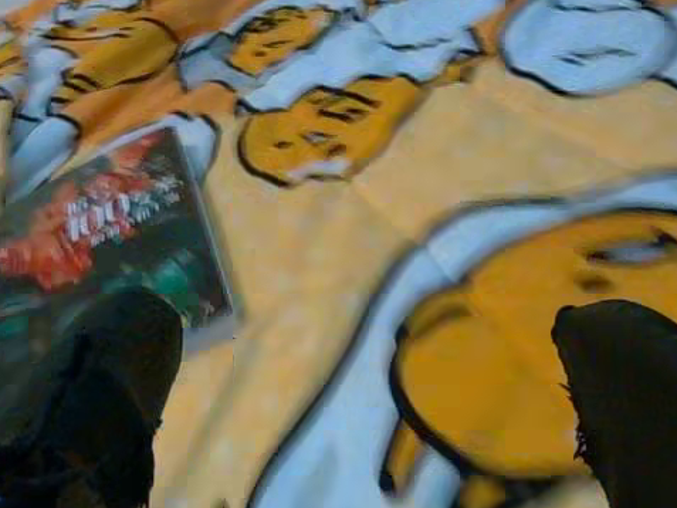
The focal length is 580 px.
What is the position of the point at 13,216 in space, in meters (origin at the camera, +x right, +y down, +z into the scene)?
(-0.223, -0.026, 0.386)

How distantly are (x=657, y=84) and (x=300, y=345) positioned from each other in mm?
248

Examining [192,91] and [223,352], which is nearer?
[223,352]

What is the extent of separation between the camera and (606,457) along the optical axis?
87 millimetres

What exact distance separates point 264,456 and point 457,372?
3.20 inches

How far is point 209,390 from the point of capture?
24.6cm

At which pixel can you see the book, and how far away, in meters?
(95, 236), 0.346 meters

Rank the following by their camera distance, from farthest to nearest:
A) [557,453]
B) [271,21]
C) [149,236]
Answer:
1. [271,21]
2. [149,236]
3. [557,453]

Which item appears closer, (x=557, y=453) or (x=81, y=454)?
(x=81, y=454)

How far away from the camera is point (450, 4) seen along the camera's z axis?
1.571ft

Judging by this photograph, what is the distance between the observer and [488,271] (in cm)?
25.2

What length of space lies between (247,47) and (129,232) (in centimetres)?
27.2

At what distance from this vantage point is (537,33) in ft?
1.315

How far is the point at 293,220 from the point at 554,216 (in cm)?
13.5

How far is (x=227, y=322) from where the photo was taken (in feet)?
0.887

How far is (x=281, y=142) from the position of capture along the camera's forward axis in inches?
15.20

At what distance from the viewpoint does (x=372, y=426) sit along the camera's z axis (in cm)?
21.5

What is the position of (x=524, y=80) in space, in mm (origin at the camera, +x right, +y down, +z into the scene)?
(115, -107, 360)
